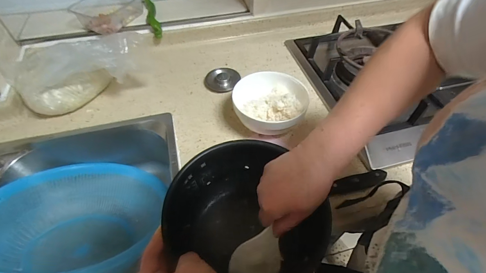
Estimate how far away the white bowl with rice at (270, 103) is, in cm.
53.9
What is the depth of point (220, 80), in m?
0.633
